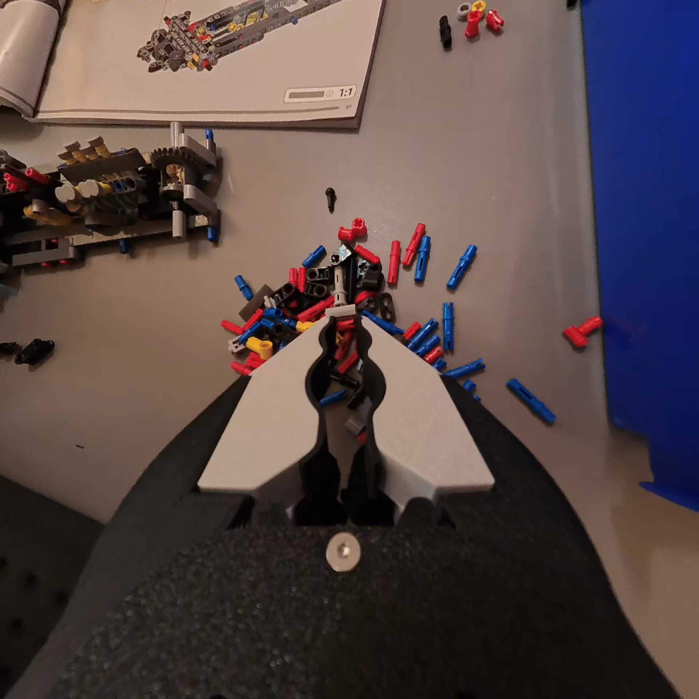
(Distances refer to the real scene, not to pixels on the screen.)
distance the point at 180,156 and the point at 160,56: 11.3 cm.
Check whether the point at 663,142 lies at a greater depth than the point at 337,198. No.
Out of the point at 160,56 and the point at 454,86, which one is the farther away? The point at 160,56.
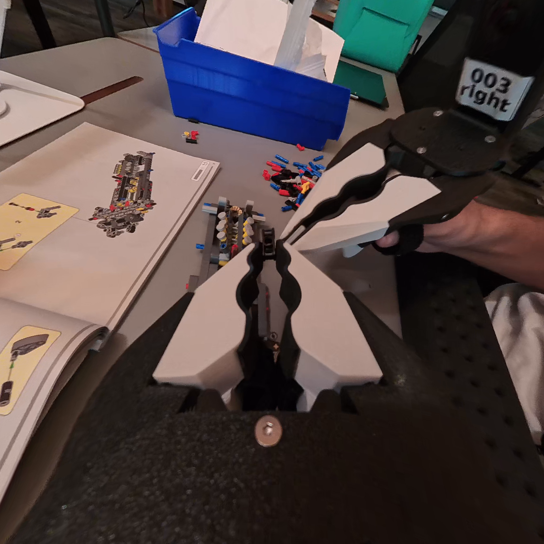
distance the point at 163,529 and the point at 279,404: 14.7 cm.
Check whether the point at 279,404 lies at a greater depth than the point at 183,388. Yes.
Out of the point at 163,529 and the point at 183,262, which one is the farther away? The point at 183,262.
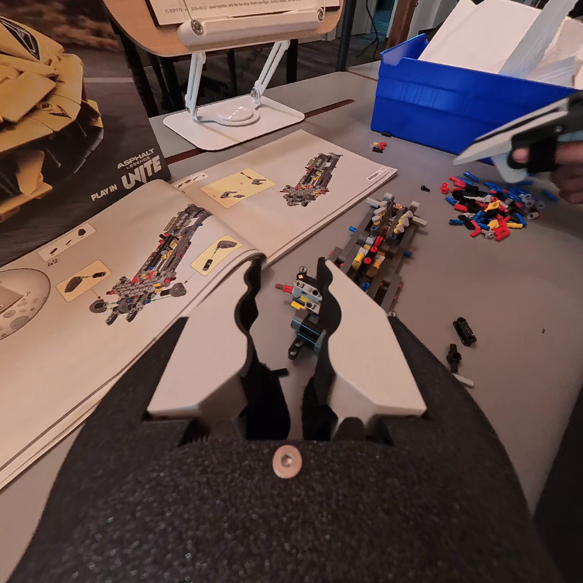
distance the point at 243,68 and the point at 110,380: 358.9 cm.
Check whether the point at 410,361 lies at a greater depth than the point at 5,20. No.
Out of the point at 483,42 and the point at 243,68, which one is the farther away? The point at 243,68.
